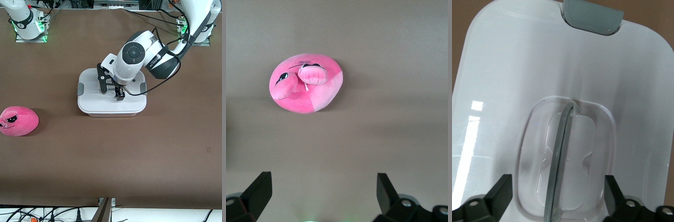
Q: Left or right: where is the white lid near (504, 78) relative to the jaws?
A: That's left.
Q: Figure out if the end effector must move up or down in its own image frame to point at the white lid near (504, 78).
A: Looks like up.
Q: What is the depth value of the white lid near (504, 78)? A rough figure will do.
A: I'd estimate 17 centimetres.
